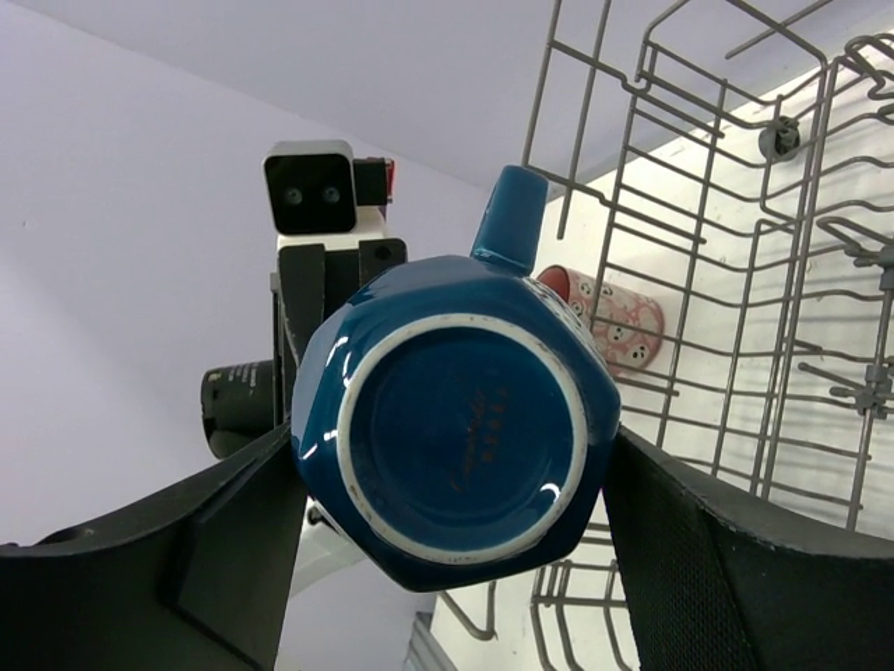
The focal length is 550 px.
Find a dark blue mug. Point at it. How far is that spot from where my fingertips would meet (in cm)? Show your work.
Where the fingertips would meet: pixel (452, 410), depth ≈ 14.9 cm
Dark blue mug: pixel (457, 401), depth ≈ 10.3 cm
Forward = object depth − fingertip depth = 10.3 − 14.9 = -4.6 cm
Right of the fingertips ≈ 0.1 cm
Down from the fingertips ≈ -0.7 cm
Total distance = √(forward² + right² + down²) = √((-4.6)² + 0.1² + (-0.7)²) = 4.7 cm
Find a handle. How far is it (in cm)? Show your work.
Location: (507, 238)
Edge pixels: (486, 209), (541, 227)
Size in the image = √((541 − 486)² + (227 − 209)²) = 58 px
Physical size ≈ 1.5 cm
Depth = focal length × physical size / size in the image = 550 × 1.5 / 58 = 14.2 cm
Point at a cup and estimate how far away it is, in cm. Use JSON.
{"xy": [629, 348], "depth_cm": 54.3}
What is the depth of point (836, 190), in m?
0.414
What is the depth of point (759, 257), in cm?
46.7
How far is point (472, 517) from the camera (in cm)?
10.6
